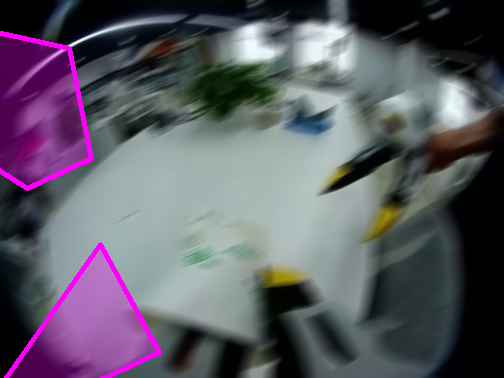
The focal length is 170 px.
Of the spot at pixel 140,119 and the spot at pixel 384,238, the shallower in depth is the spot at pixel 384,238.
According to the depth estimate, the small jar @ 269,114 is 0.68 m from the camera.
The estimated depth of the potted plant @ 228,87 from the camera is 0.54 m.
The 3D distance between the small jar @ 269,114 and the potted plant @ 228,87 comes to 0.23 m.
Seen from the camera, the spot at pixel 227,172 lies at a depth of 0.49 m.
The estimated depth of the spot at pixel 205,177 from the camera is 0.47 m.
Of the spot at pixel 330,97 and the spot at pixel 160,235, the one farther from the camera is the spot at pixel 330,97.
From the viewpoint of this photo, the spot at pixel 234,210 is 0.38 m away.
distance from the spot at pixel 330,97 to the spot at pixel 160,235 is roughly 1.56 m
